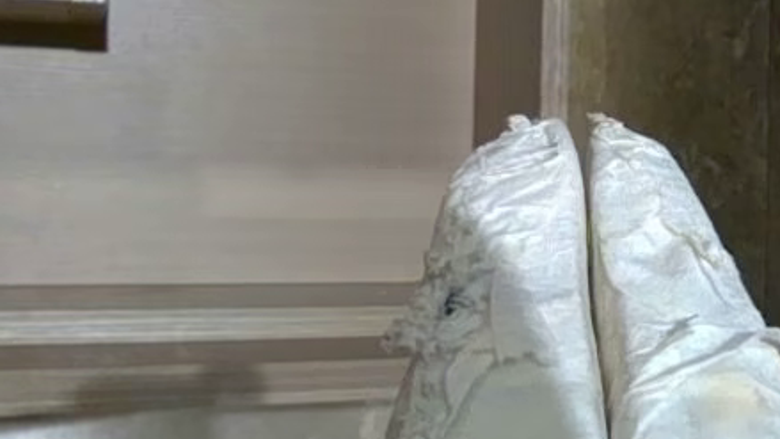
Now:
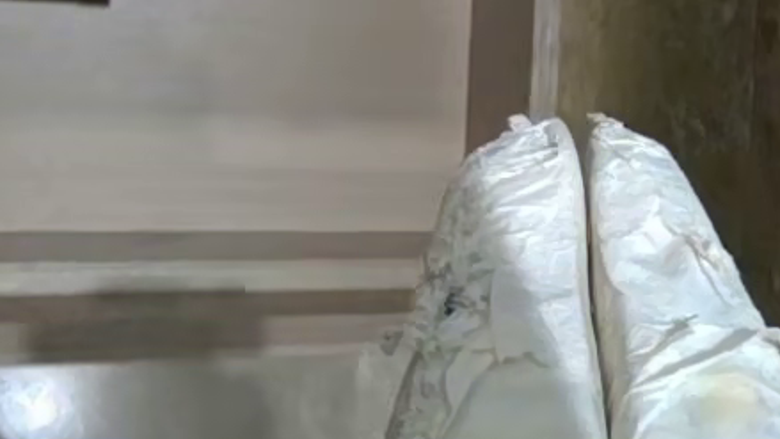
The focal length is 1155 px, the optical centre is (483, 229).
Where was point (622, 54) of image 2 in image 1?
[629, 98]
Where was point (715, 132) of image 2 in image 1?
[729, 169]
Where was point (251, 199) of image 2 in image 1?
[252, 250]
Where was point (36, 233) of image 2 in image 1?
[29, 287]
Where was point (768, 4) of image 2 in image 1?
out of view
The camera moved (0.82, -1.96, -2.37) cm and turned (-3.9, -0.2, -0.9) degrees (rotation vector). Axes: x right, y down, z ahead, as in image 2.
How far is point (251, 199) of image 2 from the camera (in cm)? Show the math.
Match in image 1: (252, 250)
Lens distortion: small
Corrected for the turn = (252, 250) rotated by (3.9, 0.2, 0.9) degrees = (256, 168)
Shift in y = 168 - 199 = -31 px
Pixels from centre = 168 - 229 = -61 px
Depth = (focal length × move down - pixels from centre × move ahead) / shift = (1155 × (-1.96) - (-61) × (-2.37)) / (-31) = (-2263.8 - 144.57) / (-31) = -2408.37 / (-31) = 77.7 cm
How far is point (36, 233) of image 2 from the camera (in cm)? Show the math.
Match in image 1: (29, 287)
Lens distortion: small
Corrected for the turn = (29, 287) rotated by (3.9, 0.2, 0.9) degrees = (34, 201)
Shift in y = 201 - 233 = -32 px
Pixels from centre = 201 - 229 = -28 px
Depth = (focal length × move down - pixels from centre × move ahead) / shift = (1155 × (-1.96) - (-28) × (-2.37)) / (-32) = (-2263.8 - 66.36) / (-32) = -2330.16 / (-32) = 72.8 cm
